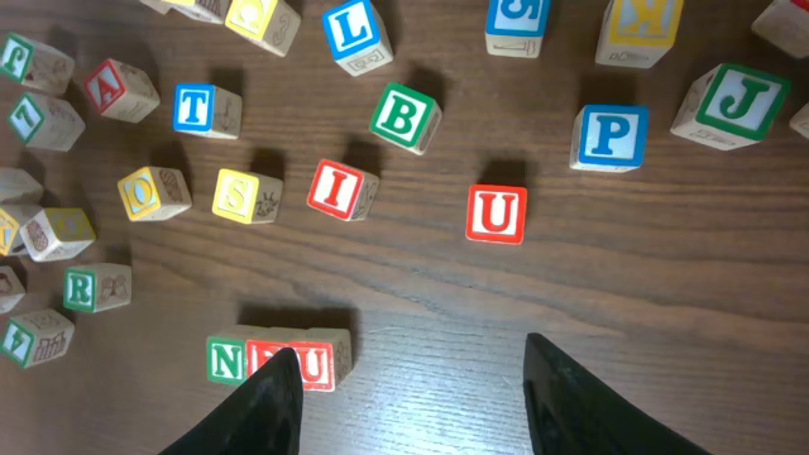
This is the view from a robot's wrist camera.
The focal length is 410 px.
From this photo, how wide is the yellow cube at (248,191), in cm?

3.9

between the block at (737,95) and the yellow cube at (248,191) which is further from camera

yellow cube

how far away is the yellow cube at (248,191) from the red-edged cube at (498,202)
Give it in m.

0.153

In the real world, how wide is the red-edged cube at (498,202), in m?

0.030

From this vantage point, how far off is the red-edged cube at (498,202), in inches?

8.6

